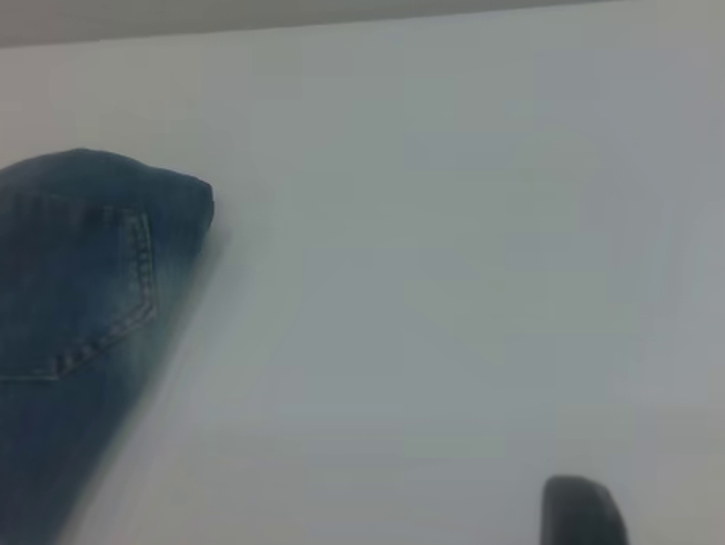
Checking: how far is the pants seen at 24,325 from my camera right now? Depth: 52.2 cm.
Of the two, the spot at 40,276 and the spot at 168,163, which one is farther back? The spot at 168,163 sits farther back.
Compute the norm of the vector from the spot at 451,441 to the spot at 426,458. I get 1.6 cm.
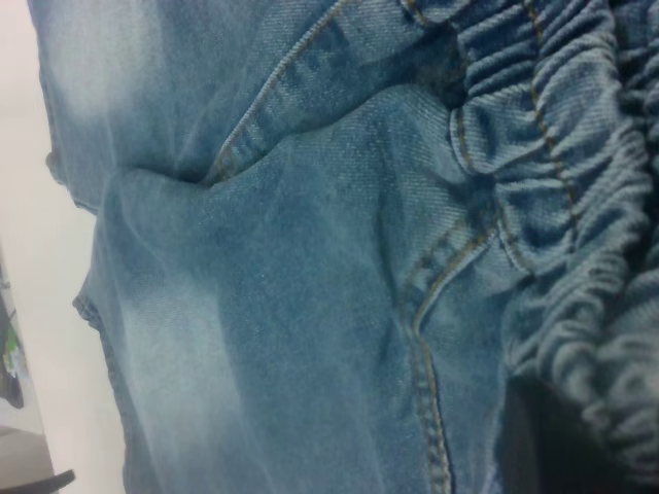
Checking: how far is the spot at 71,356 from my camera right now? Depth: 67.3 cm.
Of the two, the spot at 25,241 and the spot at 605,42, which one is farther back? The spot at 25,241 sits farther back.
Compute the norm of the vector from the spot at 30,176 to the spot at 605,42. I get 65.7 cm.
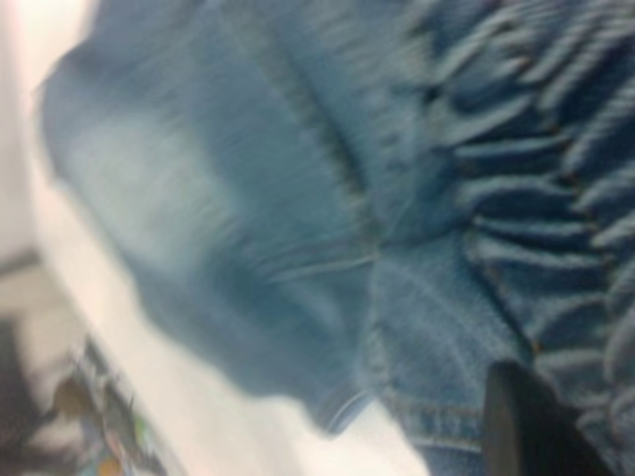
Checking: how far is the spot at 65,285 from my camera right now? Depth: 89.3 cm.
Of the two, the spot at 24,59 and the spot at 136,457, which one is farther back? The spot at 136,457 sits farther back.
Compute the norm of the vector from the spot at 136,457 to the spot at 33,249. I get 149.5 cm.
